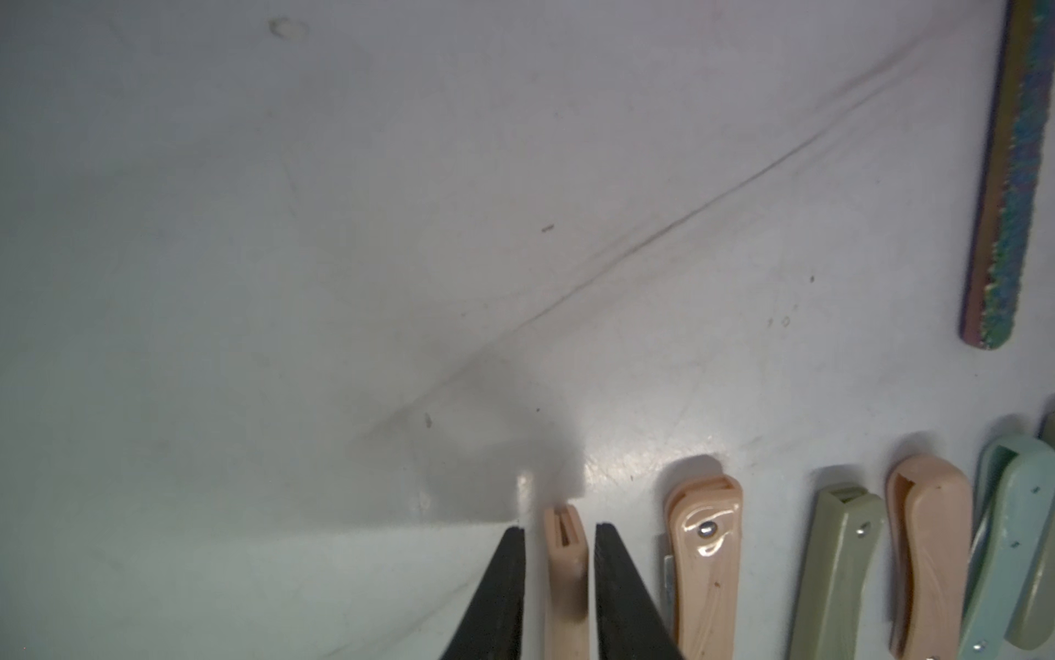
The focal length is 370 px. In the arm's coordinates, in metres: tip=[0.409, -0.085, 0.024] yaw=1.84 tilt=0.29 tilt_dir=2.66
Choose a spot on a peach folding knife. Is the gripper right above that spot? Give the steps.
Peach folding knife: at (564, 570)
Going straight down, the gripper lands at: (539, 516)
Gap right in the picture ≈ 0.001 m
Gap up in the picture ≈ 0.006 m (measured in the arm's xy plane; from this camera angle, the point appears below the landing spot)
Picture right, in the arm's axes = (cos(yaw), sin(yaw)) = (cos(1.84), sin(1.84)) = (-0.266, 0.964)
Picture up, in the arm's axes = (-sin(yaw), cos(yaw)) = (-0.964, -0.266)
Move = gap right × picture right + gap up × picture up = 0.001 × (-0.266, 0.964) + 0.006 × (-0.964, -0.266) = (-0.006, -0.001) m
Goal = tip + move = (0.409, -0.085) + (-0.006, -0.001) = (0.403, -0.086) m
Length of the move = √((-0.006)² + (-0.001)²) = 0.006 m
Lined up (within 0.02 m)? 0.006 < 0.02, so yes
